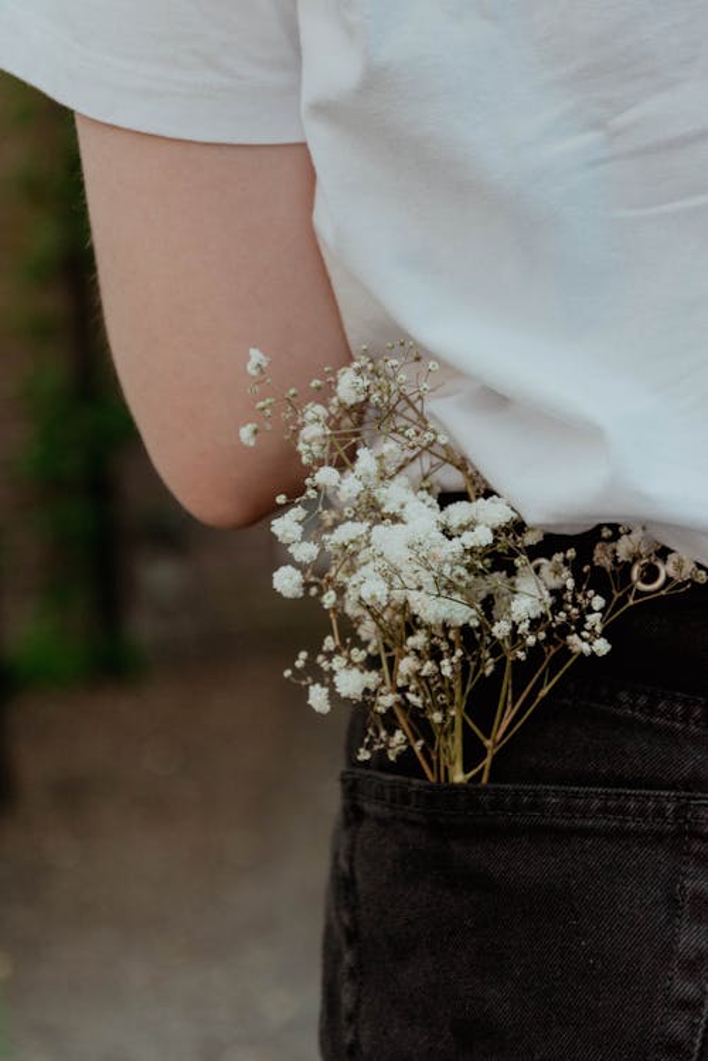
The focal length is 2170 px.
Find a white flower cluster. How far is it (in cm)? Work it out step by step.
Pixel: (425, 565)
Opposite edges: (259, 352), (510, 717)
Size in pixels = sqrt((510 - 259)**2 + (717 - 352)**2) = 443 px
Real size ~ 19.0 cm
Distance from the camera = focal length * real size / size in pixels = 2170 * 19.0 / 443 = 93.1 cm
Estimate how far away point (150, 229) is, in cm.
94.5
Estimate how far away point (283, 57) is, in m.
0.93
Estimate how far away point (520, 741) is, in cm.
95.0
